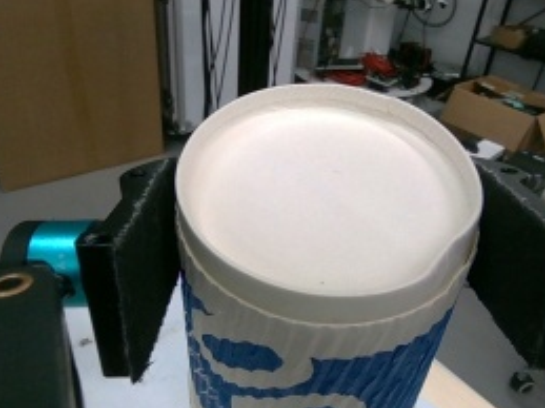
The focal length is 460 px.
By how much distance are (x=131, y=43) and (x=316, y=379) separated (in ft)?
7.01

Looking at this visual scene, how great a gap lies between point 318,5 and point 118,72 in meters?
1.60

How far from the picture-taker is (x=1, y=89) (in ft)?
5.89

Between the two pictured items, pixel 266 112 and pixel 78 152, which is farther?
pixel 78 152

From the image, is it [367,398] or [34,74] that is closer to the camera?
[367,398]

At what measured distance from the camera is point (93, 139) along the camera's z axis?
210.1 cm

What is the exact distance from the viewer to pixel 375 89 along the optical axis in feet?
9.60

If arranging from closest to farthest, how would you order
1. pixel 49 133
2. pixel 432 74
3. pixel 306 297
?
1. pixel 306 297
2. pixel 49 133
3. pixel 432 74

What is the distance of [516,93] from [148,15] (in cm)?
208.7

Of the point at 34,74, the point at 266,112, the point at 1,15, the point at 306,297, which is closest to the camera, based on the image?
the point at 306,297

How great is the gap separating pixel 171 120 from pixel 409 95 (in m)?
1.57

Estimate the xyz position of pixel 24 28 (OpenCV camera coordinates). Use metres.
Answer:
(-0.929, -0.659, 1.737)

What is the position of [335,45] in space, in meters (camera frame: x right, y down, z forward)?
(0.463, -1.157, 3.343)

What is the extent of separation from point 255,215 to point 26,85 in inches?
80.96

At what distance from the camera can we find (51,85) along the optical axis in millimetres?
1887

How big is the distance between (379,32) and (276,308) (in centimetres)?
345.9

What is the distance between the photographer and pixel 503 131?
7.808ft

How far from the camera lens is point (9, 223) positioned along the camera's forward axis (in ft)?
6.05

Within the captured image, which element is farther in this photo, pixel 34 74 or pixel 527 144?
pixel 527 144

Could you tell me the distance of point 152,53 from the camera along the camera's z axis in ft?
6.83

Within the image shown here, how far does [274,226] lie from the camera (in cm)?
8.7

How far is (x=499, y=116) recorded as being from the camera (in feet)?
7.87

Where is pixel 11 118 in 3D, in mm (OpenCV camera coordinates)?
(-1055, -345, 1872)
